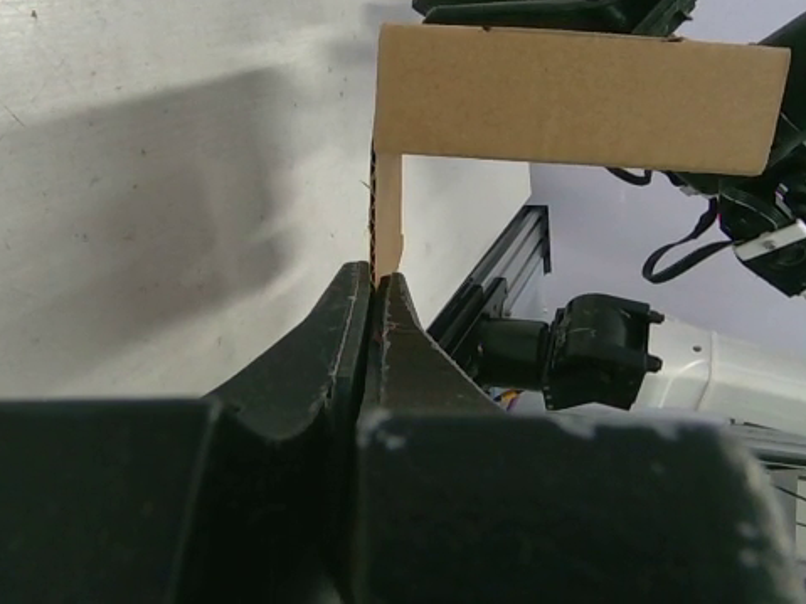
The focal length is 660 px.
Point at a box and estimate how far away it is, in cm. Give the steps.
Pixel: (463, 91)
Endpoints: (374, 151), (769, 151)
Size in the image = 769 - 374 = 395 px
Physical size ≈ 7.6 cm
Depth = focal length × physical size / size in the image = 660 × 7.6 / 395 = 12.7 cm
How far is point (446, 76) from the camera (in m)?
0.129
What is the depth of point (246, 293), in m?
0.301
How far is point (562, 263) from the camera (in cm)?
87.3
